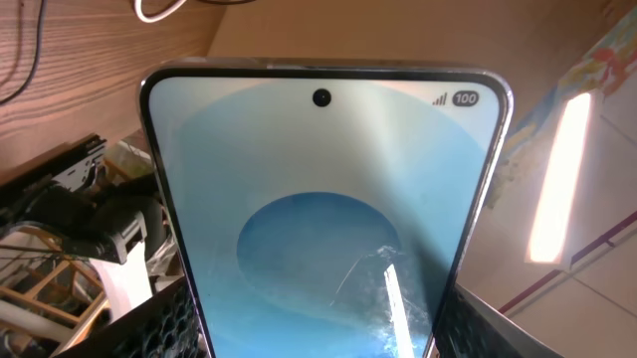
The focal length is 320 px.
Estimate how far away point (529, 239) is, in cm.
229.8
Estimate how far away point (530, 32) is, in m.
0.756
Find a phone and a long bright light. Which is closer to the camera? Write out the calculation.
Phone: at (323, 163), depth ~ 7.1 cm
Long bright light: at (551, 214), depth ~ 198.0 cm
Depths: 7.1 < 198.0
Answer: phone
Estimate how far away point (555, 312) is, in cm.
233.4
